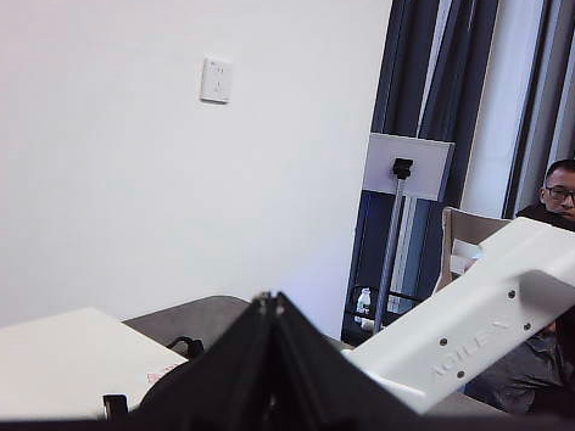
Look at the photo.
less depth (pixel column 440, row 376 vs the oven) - oven not visible
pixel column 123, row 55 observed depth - 99 centimetres
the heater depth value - can't see any heater
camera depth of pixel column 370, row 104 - 182 centimetres
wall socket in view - Y
